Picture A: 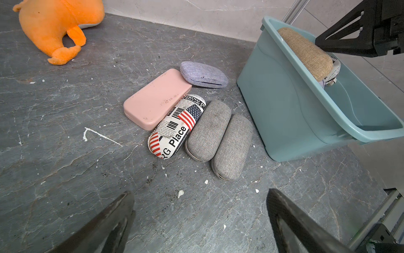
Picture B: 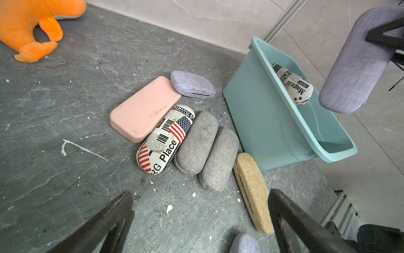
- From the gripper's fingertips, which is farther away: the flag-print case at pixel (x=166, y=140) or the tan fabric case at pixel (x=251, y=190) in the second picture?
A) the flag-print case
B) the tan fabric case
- B
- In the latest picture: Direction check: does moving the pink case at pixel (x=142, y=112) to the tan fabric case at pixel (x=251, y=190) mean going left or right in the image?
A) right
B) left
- A
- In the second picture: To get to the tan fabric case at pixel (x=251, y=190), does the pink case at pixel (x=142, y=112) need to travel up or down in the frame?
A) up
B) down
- B
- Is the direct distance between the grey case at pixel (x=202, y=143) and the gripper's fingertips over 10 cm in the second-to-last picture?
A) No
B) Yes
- B
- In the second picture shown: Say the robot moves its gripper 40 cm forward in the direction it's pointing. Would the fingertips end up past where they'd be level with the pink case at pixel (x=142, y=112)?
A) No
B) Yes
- B
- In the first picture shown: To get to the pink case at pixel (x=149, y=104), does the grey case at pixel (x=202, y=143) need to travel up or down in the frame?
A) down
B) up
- B
